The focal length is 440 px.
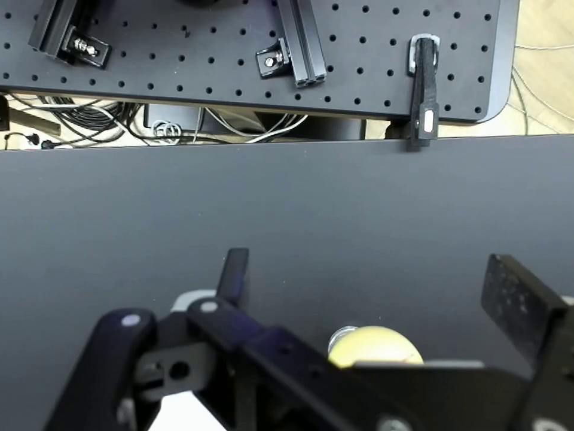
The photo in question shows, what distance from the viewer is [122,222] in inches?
18.76

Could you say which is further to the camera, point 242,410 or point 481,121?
point 481,121

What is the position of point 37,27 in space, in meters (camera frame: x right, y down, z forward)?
(-0.257, -0.194, 0.453)

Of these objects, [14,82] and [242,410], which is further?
[14,82]

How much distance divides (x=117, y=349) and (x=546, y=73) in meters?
1.521

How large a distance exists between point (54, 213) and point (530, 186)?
0.510 metres

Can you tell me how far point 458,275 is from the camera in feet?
1.541

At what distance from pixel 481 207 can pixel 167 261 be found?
0.342 meters

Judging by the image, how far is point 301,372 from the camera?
85mm

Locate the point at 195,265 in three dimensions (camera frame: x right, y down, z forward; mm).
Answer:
(-99, 54, 476)

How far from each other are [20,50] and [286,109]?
0.963 ft

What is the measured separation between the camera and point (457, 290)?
47.1 cm

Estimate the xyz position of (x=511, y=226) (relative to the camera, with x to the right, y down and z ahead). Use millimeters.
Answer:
(238, 12, 465)

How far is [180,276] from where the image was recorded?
477mm

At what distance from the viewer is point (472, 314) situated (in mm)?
472

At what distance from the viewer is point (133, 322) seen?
0.106 meters

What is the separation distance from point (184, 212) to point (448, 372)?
0.408m

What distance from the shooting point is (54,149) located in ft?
1.559

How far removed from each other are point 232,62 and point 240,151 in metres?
0.093

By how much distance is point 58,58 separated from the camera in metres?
0.461
